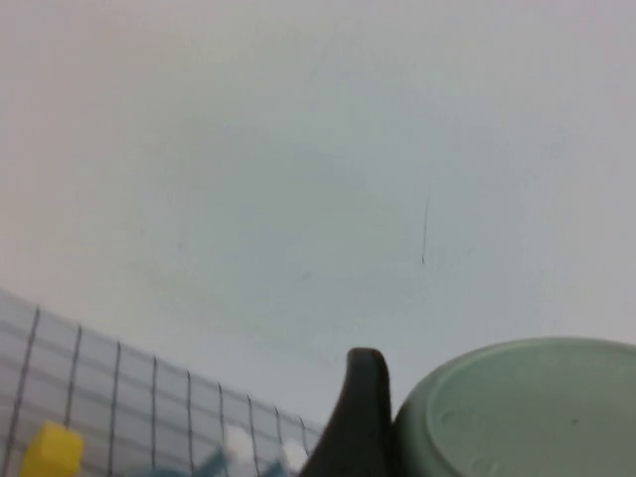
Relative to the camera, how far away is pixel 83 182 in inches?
23.75

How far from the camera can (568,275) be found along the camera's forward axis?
30.82 inches

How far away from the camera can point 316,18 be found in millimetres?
545

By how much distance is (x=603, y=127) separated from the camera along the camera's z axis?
0.663 meters

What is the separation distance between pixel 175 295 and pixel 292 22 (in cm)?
33.7

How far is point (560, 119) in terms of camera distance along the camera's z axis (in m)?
0.649

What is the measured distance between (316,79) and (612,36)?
29.7cm

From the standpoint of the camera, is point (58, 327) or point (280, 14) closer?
point (280, 14)

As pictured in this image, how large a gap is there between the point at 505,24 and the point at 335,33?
16.3 cm

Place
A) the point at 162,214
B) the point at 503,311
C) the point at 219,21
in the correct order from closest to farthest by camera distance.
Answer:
1. the point at 219,21
2. the point at 162,214
3. the point at 503,311

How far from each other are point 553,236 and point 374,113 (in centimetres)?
28.9

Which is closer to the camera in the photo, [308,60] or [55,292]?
[308,60]

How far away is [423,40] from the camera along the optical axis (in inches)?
22.56

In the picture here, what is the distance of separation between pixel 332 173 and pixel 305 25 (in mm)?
157

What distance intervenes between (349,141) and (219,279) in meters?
0.222

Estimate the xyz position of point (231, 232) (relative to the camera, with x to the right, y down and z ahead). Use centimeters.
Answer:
(-9.9, -1.5, 66.6)

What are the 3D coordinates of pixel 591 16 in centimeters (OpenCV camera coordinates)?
(26.0, -22.0, 58.5)

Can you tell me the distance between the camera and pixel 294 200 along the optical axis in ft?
2.150

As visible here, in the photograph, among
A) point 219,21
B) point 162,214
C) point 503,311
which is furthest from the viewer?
point 503,311

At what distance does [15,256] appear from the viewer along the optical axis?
64.2 cm

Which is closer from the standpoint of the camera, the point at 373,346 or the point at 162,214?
the point at 162,214

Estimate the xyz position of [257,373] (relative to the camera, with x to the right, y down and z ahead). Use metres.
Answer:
(-0.084, 0.169, 0.800)

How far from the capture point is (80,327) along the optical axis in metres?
0.709
